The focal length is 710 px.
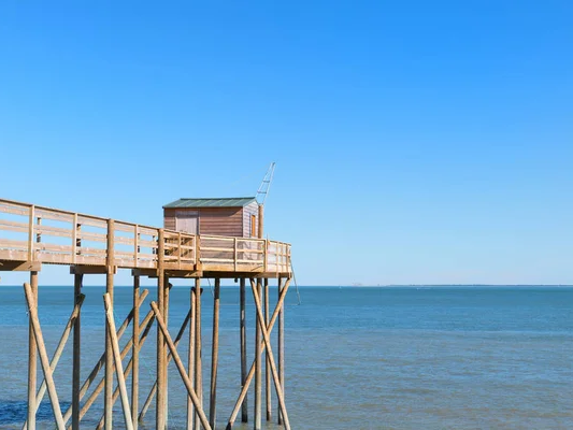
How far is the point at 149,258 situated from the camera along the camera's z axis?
19646mm

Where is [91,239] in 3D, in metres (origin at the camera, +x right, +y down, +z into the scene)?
(-4.69, 0.58, 17.06)

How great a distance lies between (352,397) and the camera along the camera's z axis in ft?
110

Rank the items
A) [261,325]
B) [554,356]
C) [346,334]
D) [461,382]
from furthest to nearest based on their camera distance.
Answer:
[346,334] > [554,356] > [461,382] > [261,325]

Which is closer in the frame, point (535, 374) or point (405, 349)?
point (535, 374)

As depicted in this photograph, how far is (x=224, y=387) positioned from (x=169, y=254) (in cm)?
1607

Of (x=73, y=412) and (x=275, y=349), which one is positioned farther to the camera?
(x=275, y=349)

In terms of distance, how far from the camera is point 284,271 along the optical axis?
86.5ft

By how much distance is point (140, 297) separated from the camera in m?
19.4

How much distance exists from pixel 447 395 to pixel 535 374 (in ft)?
31.6

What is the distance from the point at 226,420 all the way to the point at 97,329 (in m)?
47.2

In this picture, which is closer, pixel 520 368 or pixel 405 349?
pixel 520 368

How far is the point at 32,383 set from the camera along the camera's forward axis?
15.2 m

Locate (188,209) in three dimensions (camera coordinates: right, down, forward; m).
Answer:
(-3.70, -0.22, 26.79)

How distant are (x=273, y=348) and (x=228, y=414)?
2485 cm

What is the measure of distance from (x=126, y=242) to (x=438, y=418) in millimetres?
16757

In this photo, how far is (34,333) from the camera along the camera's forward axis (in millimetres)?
14816

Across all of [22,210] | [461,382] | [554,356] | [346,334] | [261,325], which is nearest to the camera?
[22,210]

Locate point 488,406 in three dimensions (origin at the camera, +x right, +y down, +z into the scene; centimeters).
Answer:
(903, 857, 3184)

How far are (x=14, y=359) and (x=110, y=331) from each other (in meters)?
32.3

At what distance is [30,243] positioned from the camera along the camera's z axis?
1483 centimetres

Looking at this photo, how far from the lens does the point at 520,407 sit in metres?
31.6

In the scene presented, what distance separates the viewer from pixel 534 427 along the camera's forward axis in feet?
91.7
